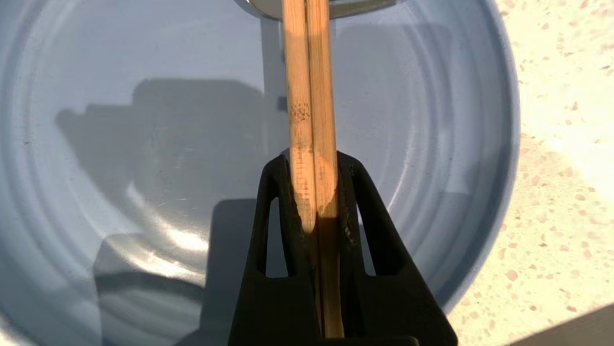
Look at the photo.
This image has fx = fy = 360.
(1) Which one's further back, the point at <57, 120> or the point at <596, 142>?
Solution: the point at <596, 142>
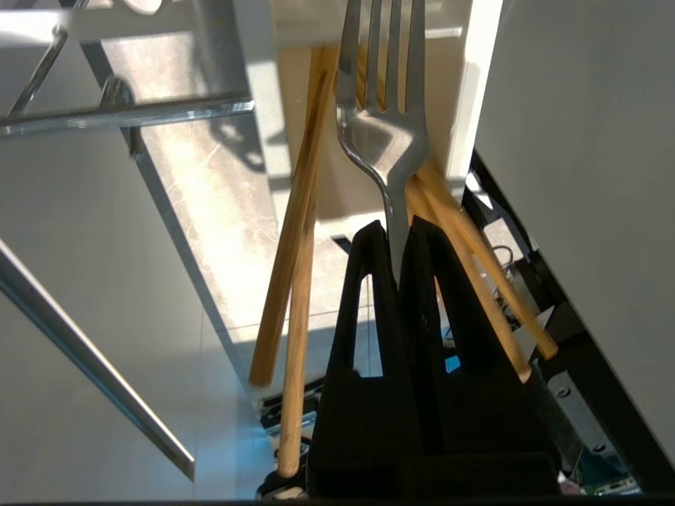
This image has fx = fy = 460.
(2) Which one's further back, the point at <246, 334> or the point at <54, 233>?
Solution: the point at <246, 334>
